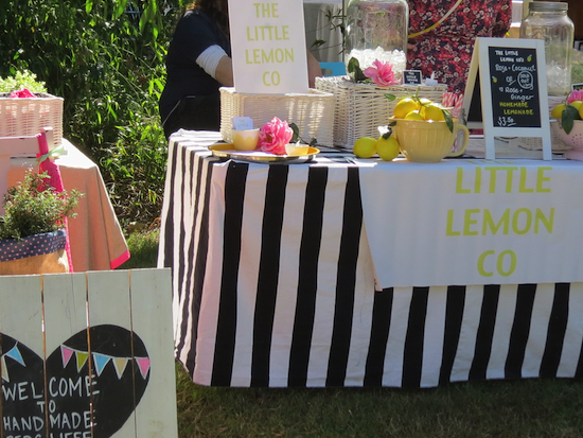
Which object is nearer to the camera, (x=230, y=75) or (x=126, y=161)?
(x=230, y=75)

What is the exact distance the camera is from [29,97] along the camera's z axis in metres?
3.18

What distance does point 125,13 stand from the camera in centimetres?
573

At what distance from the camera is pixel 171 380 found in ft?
7.85

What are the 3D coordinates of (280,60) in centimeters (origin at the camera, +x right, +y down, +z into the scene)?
(-4, -51, 331)

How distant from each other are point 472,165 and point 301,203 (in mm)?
530

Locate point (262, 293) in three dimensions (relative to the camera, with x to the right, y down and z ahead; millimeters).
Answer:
(-88, 221, 3070)

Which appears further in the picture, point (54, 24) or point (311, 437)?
point (54, 24)

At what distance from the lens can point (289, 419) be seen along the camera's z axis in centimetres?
306

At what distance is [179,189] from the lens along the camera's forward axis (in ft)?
11.3

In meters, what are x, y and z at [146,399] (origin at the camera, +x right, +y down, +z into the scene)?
(-0.33, 0.42, 2.37)

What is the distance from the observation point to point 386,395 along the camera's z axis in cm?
324

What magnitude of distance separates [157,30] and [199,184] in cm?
273

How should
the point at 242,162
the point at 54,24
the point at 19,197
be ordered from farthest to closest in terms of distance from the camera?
the point at 54,24 → the point at 242,162 → the point at 19,197

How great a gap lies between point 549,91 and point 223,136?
3.83 feet

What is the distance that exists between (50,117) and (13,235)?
81cm

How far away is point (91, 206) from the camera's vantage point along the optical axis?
10.2 ft

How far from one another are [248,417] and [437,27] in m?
1.72

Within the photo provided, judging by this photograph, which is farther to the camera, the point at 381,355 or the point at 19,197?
the point at 381,355

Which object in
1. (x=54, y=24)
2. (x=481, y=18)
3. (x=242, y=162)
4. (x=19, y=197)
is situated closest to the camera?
(x=19, y=197)

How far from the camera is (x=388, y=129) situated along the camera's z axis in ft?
10.5

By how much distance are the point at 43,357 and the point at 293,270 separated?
0.96 metres

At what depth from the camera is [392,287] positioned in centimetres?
313
